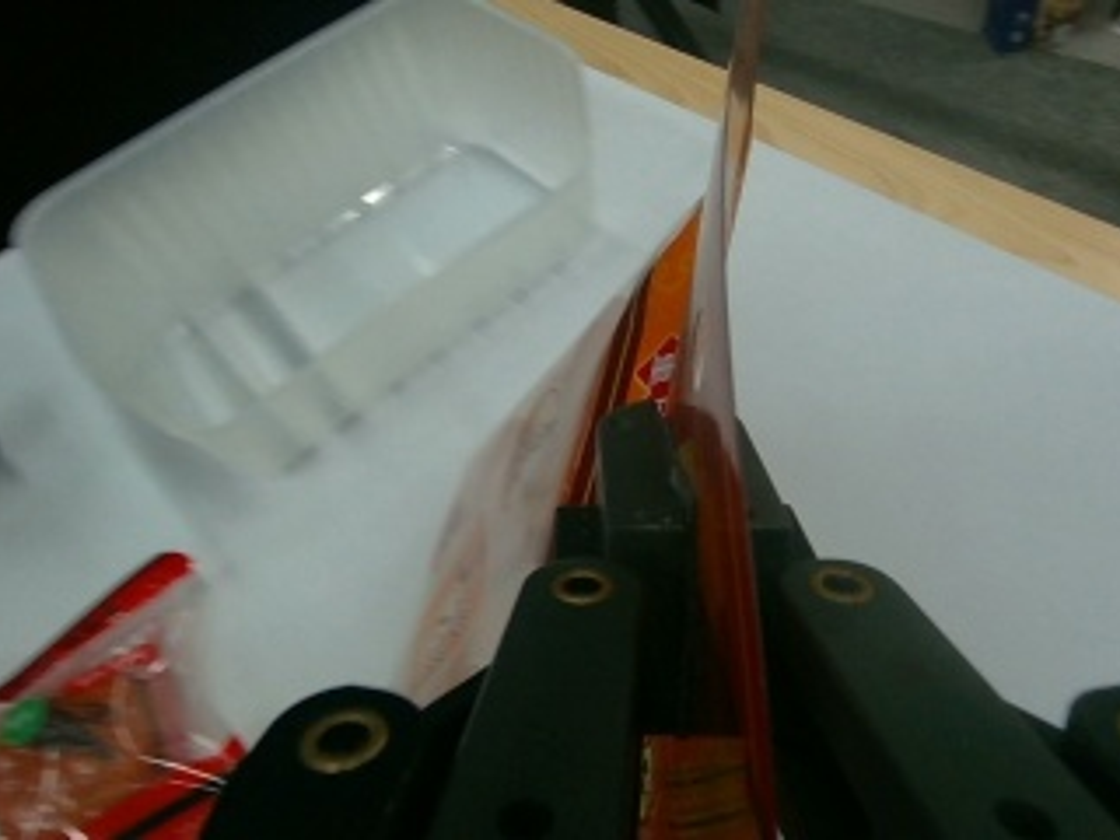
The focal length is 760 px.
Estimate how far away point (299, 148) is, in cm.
39.4
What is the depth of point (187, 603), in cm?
32.0
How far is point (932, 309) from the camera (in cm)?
33.6
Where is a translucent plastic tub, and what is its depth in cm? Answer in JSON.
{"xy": [285, 246], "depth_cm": 41.9}
